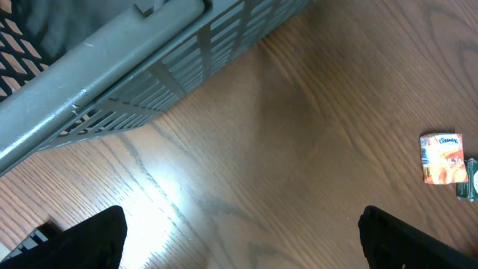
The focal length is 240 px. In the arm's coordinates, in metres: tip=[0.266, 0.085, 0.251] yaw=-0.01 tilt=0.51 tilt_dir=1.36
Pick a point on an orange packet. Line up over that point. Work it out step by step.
Orange packet: at (442, 145)
Where the gripper would land: (220, 165)
Error right in the picture ≈ 0.327 m
Error up in the picture ≈ 0.033 m
Picture right, in the arm's axes = (cos(yaw), sin(yaw)) = (cos(-0.01), sin(-0.01)) = (1.000, -0.010)
Picture up, in the arm's axes = (-sin(yaw), cos(yaw)) = (0.010, 1.000)
Move = error right · picture right + error up · picture up = 0.327 · (1.000, -0.010) + 0.033 · (0.010, 1.000) = (0.327, 0.030) m
Goal = tip + move = (0.266, 0.085) + (0.327, 0.030) = (0.593, 0.115) m
Length of the move = √(0.327² + 0.030²) = 0.328 m
Already lined up (within 0.02 m)? 0.328 ≥ 0.02, so no
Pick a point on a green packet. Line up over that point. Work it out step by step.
Green packet: at (467, 189)
Where the gripper would land: (220, 165)
Error right in the picture ≈ 0.379 m
Error up in the picture ≈ -0.034 m
Picture right, in the arm's axes = (cos(yaw), sin(yaw)) = (cos(-0.01), sin(-0.01)) = (1.000, -0.010)
Picture up, in the arm's axes = (-sin(yaw), cos(yaw)) = (0.010, 1.000)
Move = error right · picture right + error up · picture up = 0.379 · (1.000, -0.010) + (-0.034) · (0.010, 1.000) = (0.379, -0.038) m
Goal = tip + move = (0.266, 0.085) + (0.379, -0.038) = (0.645, 0.047) m
Length of the move = √(0.379² + (-0.038)²) = 0.381 m
Already lined up (within 0.02 m)? 0.381 ≥ 0.02, so no
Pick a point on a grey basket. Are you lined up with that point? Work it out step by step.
Grey basket: at (140, 63)
Where the gripper would land: (220, 165)
Error right in the picture ≈ -0.049 m
Error up in the picture ≈ 0.072 m
Picture right, in the arm's axes = (cos(yaw), sin(yaw)) = (cos(-0.01), sin(-0.01)) = (1.000, -0.010)
Picture up, in the arm's axes = (-sin(yaw), cos(yaw)) = (0.010, 1.000)
Move = error right · picture right + error up · picture up = -0.049 · (1.000, -0.010) + 0.072 · (0.010, 1.000) = (-0.048, 0.072) m
Goal = tip + move = (0.266, 0.085) + (-0.048, 0.072) = (0.218, 0.157) m
Length of the move = √((-0.048)² + 0.072²) = 0.087 m
Lined up (within 0.02 m)? 0.087 ≥ 0.02, so no
